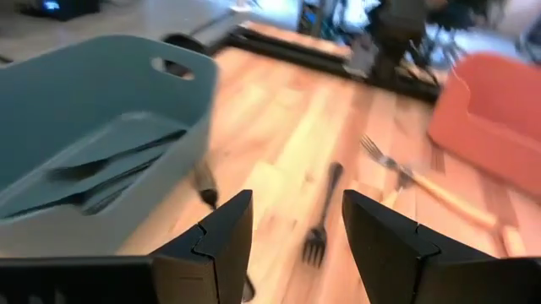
Along the approach axis only, how far from the fingertips to the dark fork seen at (315, 239)?
a: 6 centimetres
b: 4 centimetres
c: 10 centimetres
d: 16 centimetres
Answer: d
Determine if the dark fork seen at (315, 239) is positioned left of the end effector.
a: No
b: Yes
Answer: a
In the wrist cam, what up/down offset separates the end effector's pointing axis from the dark fork seen at (315, 239)?
a: down 14 centimetres
b: up 14 centimetres
Answer: a
